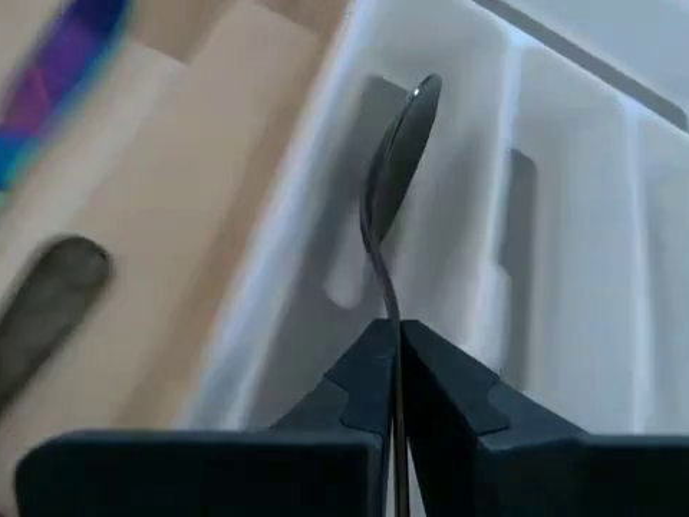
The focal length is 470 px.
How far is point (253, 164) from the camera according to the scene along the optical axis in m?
0.169

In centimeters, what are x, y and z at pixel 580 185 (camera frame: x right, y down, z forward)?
(10.7, -3.3, 21.1)

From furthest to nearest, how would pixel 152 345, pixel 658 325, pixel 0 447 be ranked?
pixel 658 325
pixel 152 345
pixel 0 447

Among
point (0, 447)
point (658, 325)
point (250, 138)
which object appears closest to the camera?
point (0, 447)

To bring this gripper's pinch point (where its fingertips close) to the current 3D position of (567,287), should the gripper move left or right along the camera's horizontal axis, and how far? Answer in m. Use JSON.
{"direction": "right", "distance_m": 0.084}

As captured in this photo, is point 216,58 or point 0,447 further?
point 216,58

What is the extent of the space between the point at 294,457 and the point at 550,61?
0.665 feet

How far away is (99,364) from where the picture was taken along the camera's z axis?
4.83 inches

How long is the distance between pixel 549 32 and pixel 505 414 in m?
0.293

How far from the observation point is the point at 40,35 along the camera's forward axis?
15.5 centimetres

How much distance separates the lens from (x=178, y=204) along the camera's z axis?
5.94 inches

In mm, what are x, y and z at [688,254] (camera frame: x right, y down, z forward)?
(159, -2, 214)

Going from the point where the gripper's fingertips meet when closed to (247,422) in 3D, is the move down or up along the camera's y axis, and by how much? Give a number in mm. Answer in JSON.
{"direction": "down", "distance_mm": 26}

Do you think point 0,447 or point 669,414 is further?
point 669,414

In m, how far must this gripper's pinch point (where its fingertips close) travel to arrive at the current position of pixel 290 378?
0.042

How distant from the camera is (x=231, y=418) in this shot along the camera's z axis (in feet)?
0.417

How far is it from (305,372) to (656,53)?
28.9cm

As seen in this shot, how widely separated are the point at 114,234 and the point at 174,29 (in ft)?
0.301

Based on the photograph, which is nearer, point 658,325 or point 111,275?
point 111,275

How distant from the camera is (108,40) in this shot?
0.165 m

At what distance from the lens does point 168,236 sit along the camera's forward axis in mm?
145

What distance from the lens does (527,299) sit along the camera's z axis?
191 mm

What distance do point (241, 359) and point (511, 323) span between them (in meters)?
0.107

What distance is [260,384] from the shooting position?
13.4 cm

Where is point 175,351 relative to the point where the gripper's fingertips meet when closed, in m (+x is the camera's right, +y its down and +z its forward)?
(-0.058, 0.006, 0.023)

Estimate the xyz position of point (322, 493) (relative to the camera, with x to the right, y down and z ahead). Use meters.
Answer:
(-0.002, 0.018, 0.035)

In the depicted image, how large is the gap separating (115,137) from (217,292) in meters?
0.062
